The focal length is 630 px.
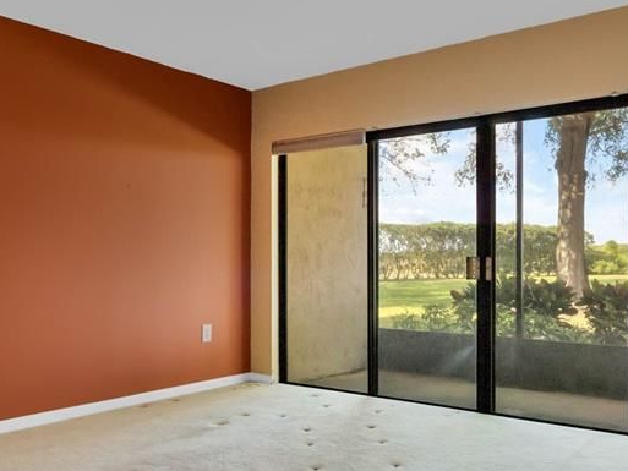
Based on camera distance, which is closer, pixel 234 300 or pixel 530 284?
pixel 530 284

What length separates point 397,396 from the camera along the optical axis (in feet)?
14.5

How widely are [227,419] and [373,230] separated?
1.69 m

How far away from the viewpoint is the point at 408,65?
4355 mm

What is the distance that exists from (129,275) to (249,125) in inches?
65.3

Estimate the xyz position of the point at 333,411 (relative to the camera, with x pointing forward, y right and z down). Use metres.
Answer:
(4.07, 0.13, 1.15)

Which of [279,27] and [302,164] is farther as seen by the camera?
[302,164]

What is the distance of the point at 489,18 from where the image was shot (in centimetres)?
368

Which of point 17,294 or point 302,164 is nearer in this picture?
point 17,294

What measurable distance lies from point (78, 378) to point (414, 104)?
111 inches

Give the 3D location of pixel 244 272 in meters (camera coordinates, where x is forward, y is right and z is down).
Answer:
(5.14, -0.56, 0.30)

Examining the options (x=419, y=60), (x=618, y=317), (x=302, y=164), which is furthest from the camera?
(x=302, y=164)

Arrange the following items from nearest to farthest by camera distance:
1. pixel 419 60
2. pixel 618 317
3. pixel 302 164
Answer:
pixel 618 317 → pixel 419 60 → pixel 302 164

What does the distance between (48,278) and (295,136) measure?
81.9 inches

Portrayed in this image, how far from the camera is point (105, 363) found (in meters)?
4.16

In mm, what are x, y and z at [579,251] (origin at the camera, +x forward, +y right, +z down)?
(3668, 1584, 96)

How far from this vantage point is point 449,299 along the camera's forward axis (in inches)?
166

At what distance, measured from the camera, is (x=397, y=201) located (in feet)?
14.8

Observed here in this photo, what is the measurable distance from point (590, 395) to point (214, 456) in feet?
7.36

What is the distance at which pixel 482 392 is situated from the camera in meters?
4.00

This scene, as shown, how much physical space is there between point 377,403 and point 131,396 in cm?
167

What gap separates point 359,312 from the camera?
15.4 feet

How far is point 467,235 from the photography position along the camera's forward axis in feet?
13.6
